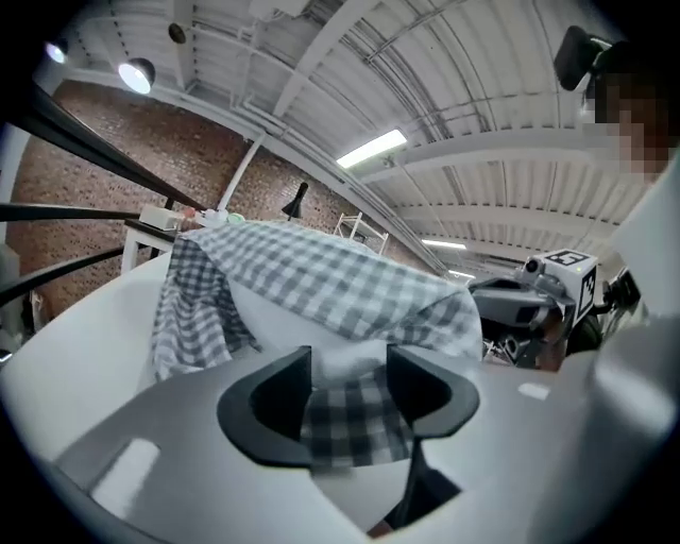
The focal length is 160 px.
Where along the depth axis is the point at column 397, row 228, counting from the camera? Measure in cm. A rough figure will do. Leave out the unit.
445

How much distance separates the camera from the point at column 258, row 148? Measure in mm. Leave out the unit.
2215

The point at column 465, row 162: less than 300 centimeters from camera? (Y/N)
Y

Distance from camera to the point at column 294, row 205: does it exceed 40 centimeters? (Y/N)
Y

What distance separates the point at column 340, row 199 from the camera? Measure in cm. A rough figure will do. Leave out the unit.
336

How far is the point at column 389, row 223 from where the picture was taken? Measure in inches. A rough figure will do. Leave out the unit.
169

